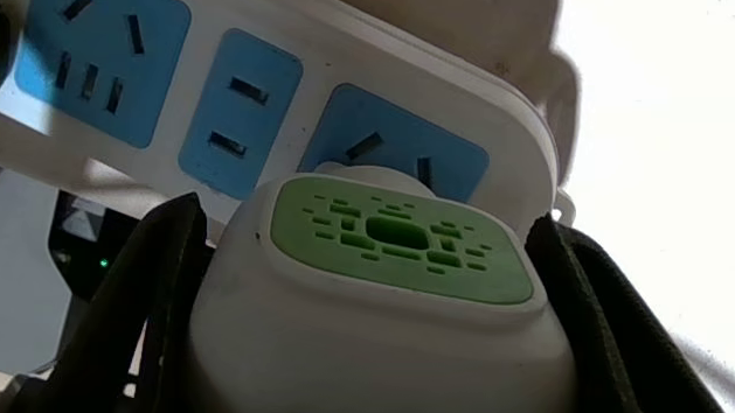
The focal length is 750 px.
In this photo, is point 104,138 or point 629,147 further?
point 629,147

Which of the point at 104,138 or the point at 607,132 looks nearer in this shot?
the point at 104,138

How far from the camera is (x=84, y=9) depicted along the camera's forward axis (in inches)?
6.81

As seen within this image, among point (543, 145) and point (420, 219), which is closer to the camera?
point (420, 219)

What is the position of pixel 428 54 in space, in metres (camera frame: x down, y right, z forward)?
(-0.036, 0.014, 0.182)

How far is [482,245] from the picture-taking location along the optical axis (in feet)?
0.33

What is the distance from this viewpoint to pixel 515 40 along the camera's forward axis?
0.21m

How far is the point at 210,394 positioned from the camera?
0.267 feet

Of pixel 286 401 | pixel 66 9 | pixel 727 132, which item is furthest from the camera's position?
pixel 727 132

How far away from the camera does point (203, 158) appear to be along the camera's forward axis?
0.19 m

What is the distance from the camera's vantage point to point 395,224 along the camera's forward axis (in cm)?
10.0

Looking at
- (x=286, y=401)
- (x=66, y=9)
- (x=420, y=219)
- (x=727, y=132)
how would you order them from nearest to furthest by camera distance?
(x=286, y=401) < (x=420, y=219) < (x=66, y=9) < (x=727, y=132)

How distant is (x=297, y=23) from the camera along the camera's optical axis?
0.565 feet

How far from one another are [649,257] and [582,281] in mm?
147

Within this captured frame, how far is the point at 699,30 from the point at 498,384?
156 millimetres

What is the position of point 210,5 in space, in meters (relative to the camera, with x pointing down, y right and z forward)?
(-0.045, -0.036, 0.171)

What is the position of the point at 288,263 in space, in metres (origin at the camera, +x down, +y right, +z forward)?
(0.007, -0.009, 0.086)

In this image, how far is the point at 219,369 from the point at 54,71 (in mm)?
127

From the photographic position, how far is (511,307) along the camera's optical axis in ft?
0.29

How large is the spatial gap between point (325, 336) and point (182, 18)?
115 millimetres

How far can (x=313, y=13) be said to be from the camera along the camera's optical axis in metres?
0.17

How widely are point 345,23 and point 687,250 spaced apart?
13.1cm

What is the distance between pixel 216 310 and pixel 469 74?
0.12m
